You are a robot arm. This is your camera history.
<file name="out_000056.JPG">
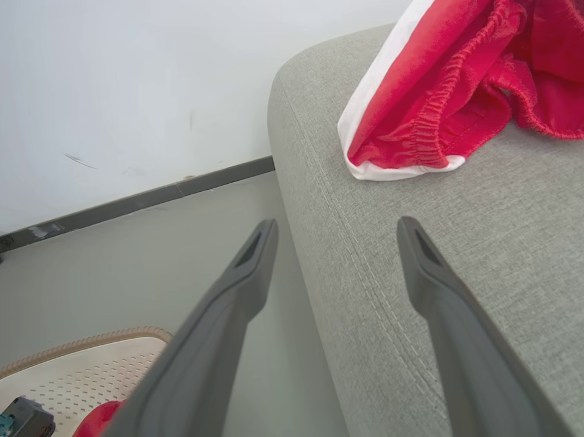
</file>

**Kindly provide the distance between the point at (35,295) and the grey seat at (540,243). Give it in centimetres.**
93.9 centimeters

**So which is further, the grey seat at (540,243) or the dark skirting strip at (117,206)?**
the dark skirting strip

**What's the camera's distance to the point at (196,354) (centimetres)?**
6.5 centimeters

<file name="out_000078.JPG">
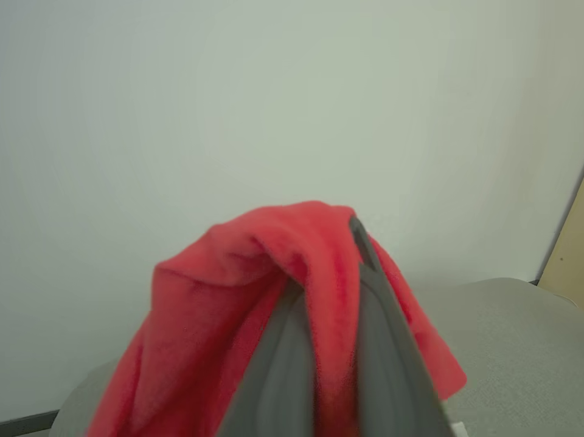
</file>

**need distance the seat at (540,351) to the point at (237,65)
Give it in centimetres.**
75.0 centimeters

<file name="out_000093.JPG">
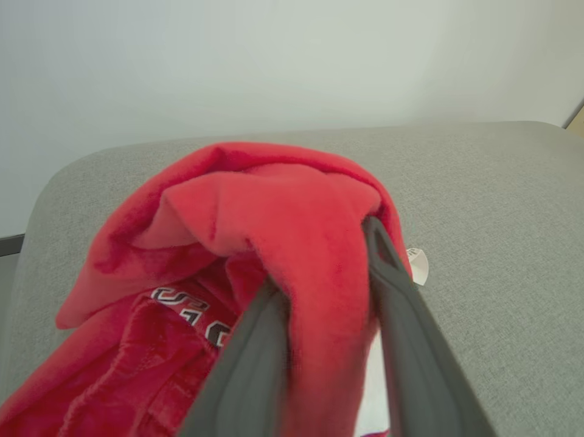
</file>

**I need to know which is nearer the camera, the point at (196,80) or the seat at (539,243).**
the seat at (539,243)

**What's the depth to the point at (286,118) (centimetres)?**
68.3 centimeters

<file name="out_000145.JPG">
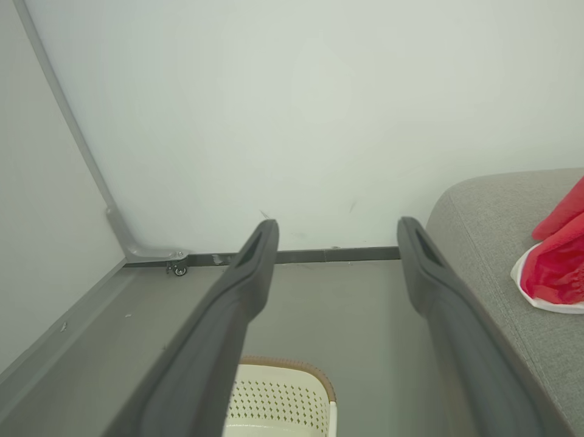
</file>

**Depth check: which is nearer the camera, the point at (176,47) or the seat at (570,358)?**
the seat at (570,358)

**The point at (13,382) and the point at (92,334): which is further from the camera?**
the point at (92,334)

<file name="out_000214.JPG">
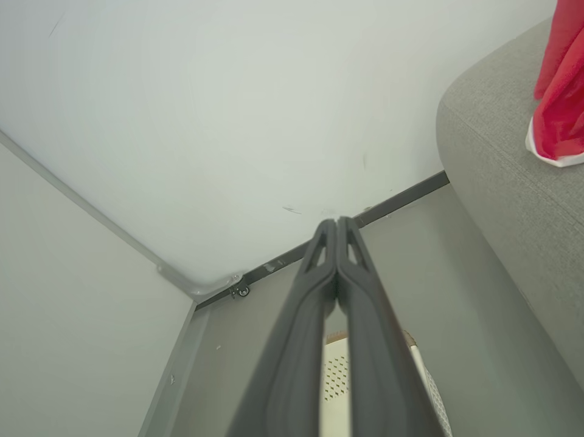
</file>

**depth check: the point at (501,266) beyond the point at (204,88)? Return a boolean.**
false

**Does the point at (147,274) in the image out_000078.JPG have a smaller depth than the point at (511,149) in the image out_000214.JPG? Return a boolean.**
false

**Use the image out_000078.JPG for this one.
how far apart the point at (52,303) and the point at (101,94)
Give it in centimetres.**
41.1 centimeters

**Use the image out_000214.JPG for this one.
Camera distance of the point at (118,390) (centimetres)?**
77.7 centimeters

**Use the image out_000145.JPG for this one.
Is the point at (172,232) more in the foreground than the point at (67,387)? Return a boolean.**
false

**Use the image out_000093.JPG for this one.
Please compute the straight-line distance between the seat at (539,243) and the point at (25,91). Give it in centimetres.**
74.4 centimeters

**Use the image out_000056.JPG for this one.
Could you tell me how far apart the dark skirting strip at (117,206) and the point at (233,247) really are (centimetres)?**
36.6 centimeters

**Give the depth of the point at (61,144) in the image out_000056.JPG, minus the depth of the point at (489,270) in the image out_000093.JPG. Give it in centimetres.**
46.4 centimeters

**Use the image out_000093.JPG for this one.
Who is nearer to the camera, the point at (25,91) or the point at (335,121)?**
the point at (25,91)

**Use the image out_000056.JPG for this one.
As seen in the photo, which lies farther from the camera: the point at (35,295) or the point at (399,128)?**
the point at (35,295)

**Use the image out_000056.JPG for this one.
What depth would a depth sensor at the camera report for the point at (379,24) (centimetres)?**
65.8 centimeters

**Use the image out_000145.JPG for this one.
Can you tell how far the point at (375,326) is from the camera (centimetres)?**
73.1 centimeters

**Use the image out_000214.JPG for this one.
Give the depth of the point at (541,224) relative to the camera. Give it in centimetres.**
25.2 centimeters

